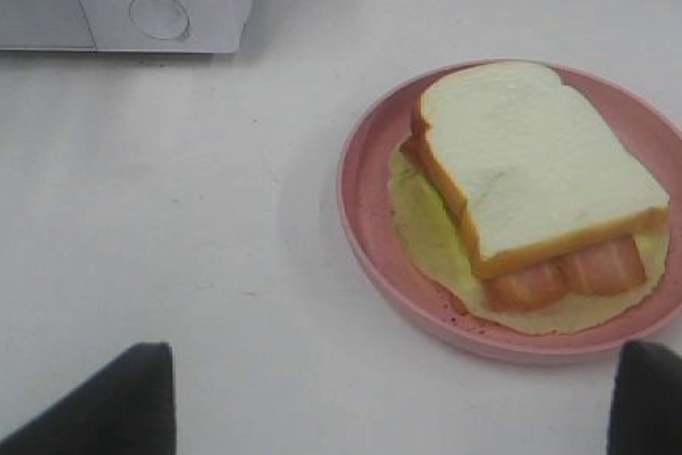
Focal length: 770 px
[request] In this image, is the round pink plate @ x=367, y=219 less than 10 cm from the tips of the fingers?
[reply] No
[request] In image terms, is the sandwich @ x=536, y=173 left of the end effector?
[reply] No
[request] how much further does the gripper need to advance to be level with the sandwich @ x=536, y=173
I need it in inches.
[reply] About 11.2 in
